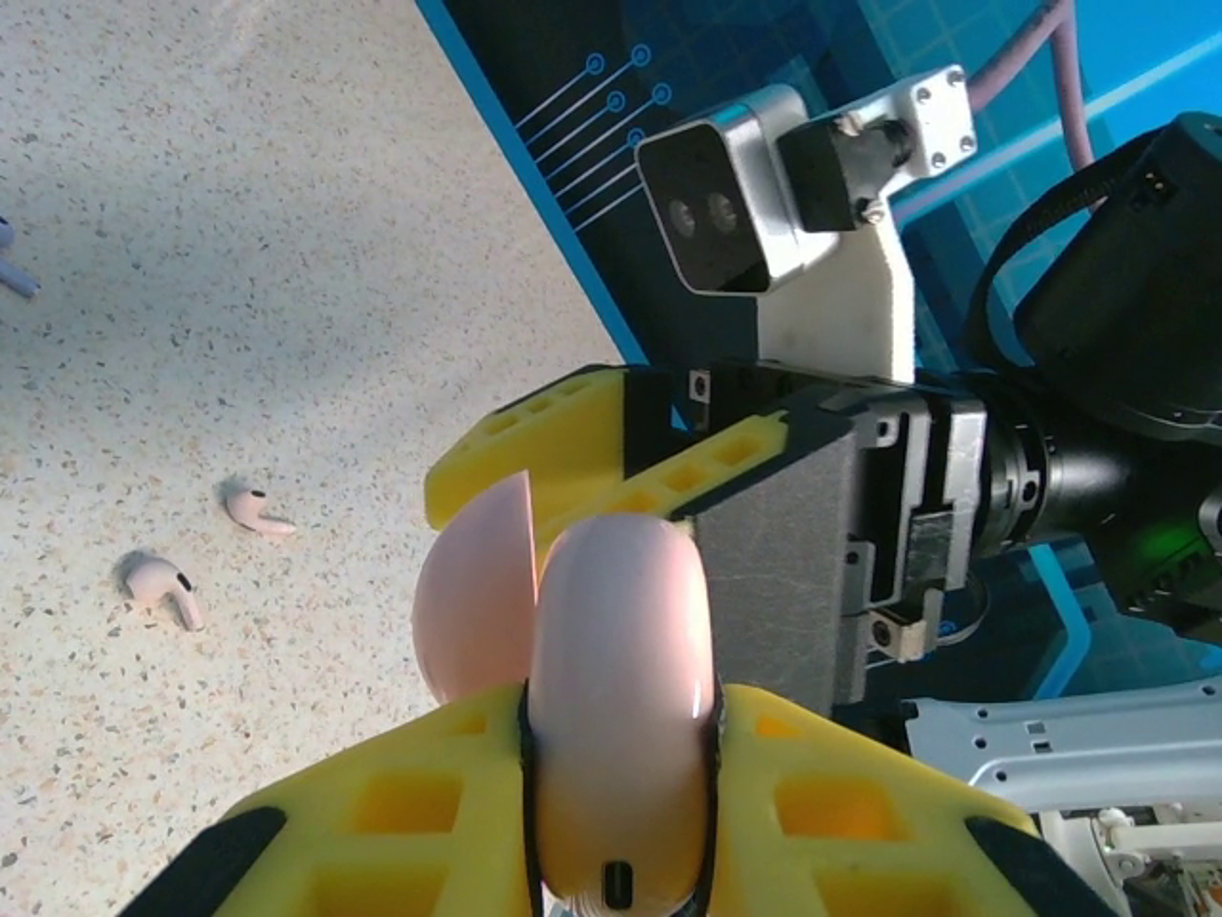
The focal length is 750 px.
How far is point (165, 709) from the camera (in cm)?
26.1
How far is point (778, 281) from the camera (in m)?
0.17
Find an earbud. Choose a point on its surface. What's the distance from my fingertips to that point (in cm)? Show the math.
Where the fingertips would meet: pixel (620, 730), depth: about 9.3 cm
Earbud: pixel (155, 577), depth: about 26.6 cm
Ahead = object depth - fingertip depth = 26.6 - 9.3 = 17.3 cm
Right of the fingertips: about -16.6 cm
Down from the fingertips: about 0.9 cm
Total distance = sqrt(ahead^2 + right^2 + down^2) = sqrt(17.3^2 + (-16.6)^2 + 0.9^2) = 24.0 cm
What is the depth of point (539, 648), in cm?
8.0
